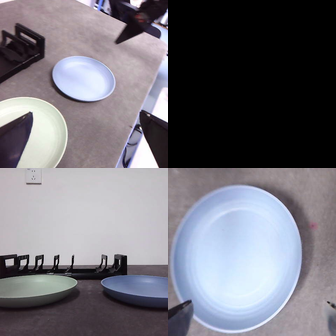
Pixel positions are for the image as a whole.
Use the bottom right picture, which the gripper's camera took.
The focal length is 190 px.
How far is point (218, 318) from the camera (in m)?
0.281
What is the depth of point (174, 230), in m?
0.327
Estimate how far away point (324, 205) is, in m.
0.245
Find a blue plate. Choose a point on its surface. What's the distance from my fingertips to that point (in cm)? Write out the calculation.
Where the fingertips would meet: pixel (262, 305), depth ~ 13.4 cm
Blue plate: pixel (236, 257), depth ~ 28.3 cm
Ahead = object depth - fingertip depth = 28.3 - 13.4 = 14.9 cm
Right of the fingertips ~ -3.9 cm
Down from the fingertips ~ -4.2 cm
Straight-line distance = sqrt(ahead**2 + right**2 + down**2) = sqrt(14.9**2 + (-3.9)**2 + (-4.2)**2) = 16.0 cm
